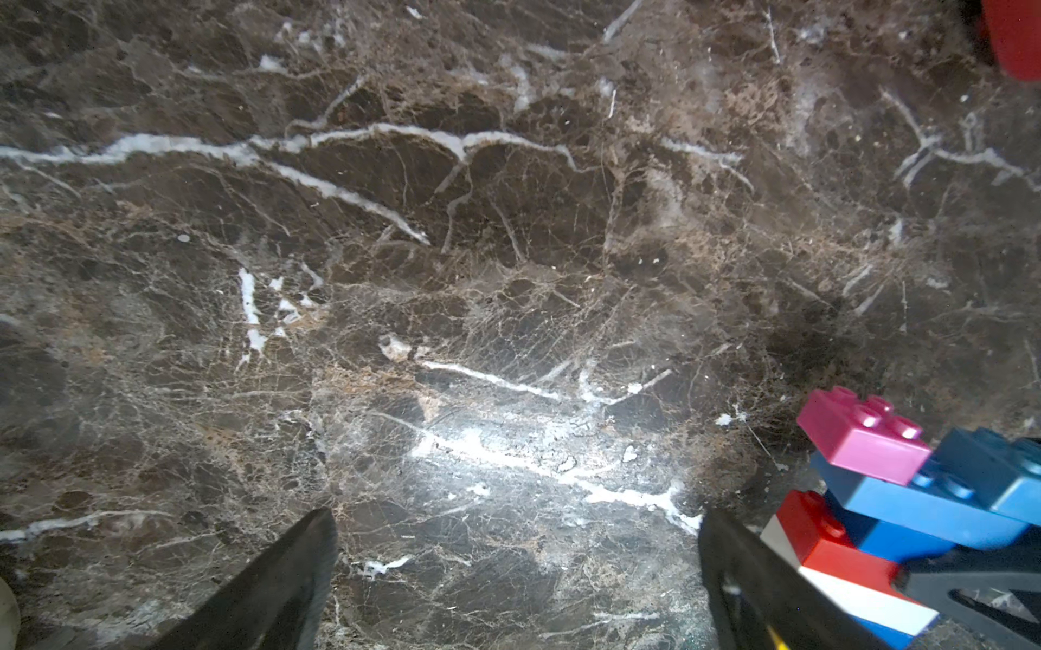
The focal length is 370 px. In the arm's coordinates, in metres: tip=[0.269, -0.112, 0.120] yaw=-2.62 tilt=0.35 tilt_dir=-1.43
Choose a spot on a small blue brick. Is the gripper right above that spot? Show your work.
Small blue brick: at (887, 540)
Spot straight below the gripper: (489, 392)
Offset right in the image: about 0.181 m
Offset up in the image: about -0.054 m
Image right, in the arm's axes = (cos(yaw), sin(yaw)) = (cos(-2.62), sin(-2.62)) = (-0.867, -0.498)
Image up, in the arm's axes = (-sin(yaw), cos(yaw)) = (0.498, -0.867)
Move = offset right * image right + offset up * image up = 0.181 * (-0.867, -0.498) + (-0.054) * (0.498, -0.867) = (-0.184, -0.043) m
Target = tip + move = (0.269, -0.112) + (-0.184, -0.043) = (0.085, -0.155) m
Distance to move = sqrt((-0.184)^2 + (-0.043)^2) = 0.189 m
Lined up (within 0.02 m)? 0.189 >= 0.02, so no
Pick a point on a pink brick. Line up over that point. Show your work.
Pink brick: at (869, 441)
Spot straight below the gripper: (489, 392)
Offset right in the image: about 0.153 m
Offset up in the image: about -0.003 m
Image right, in the arm's axes = (cos(yaw), sin(yaw)) = (cos(-2.62), sin(-2.62)) = (-0.867, -0.498)
Image up, in the arm's axes = (-sin(yaw), cos(yaw)) = (0.498, -0.867)
Move = offset right * image right + offset up * image up = 0.153 * (-0.867, -0.498) + (-0.003) * (0.498, -0.867) = (-0.134, -0.074) m
Target = tip + move = (0.269, -0.112) + (-0.134, -0.074) = (0.135, -0.186) m
Distance to move = sqrt((-0.134)^2 + (-0.074)^2) = 0.153 m
Lined up before the move (within 0.02 m)? 0.153 >= 0.02, so no
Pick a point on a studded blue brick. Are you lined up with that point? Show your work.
Studded blue brick: at (934, 506)
Spot straight below the gripper: (489, 392)
Offset right in the image: about 0.185 m
Offset up in the image: about -0.030 m
Image right, in the arm's axes = (cos(yaw), sin(yaw)) = (cos(-2.62), sin(-2.62)) = (-0.867, -0.498)
Image up, in the arm's axes = (-sin(yaw), cos(yaw)) = (0.498, -0.867)
Move = offset right * image right + offset up * image up = 0.185 * (-0.867, -0.498) + (-0.030) * (0.498, -0.867) = (-0.175, -0.066) m
Target = tip + move = (0.269, -0.112) + (-0.175, -0.066) = (0.094, -0.178) m
Distance to move = sqrt((-0.175)^2 + (-0.066)^2) = 0.187 m
Lined up (within 0.02 m)? 0.187 >= 0.02, so no
